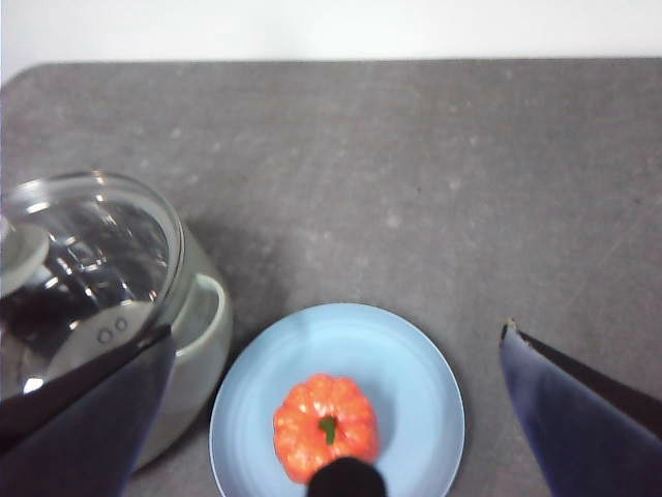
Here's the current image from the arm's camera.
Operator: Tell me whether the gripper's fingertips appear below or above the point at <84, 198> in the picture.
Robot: below
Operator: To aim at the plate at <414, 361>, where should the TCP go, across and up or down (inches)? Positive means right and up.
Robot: [2.6, -6.6]
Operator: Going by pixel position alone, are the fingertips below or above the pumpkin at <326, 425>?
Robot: above
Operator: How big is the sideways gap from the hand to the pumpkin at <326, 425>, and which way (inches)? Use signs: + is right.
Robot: -0.3
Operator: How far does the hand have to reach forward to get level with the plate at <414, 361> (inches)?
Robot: 8.9
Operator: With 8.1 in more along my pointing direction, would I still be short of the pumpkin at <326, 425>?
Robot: nope
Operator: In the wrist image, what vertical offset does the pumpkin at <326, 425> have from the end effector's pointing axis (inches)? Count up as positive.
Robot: -6.4
